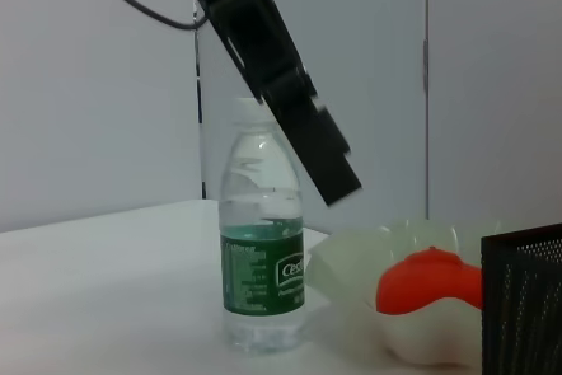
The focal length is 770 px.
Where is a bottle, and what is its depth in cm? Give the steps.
Pixel: (260, 205)
Opposite edges: (220, 227), (302, 223)
Span in pixels = sqrt((302 - 220)^2 + (227 - 223)^2) = 82 px
Actual span: about 5.8 cm
Distance from the camera = focal length * actual span / span in pixels = 770 * 5.8 / 82 = 54.5 cm
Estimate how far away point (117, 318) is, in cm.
61.7
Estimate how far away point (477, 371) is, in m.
0.506
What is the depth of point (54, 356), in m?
0.548
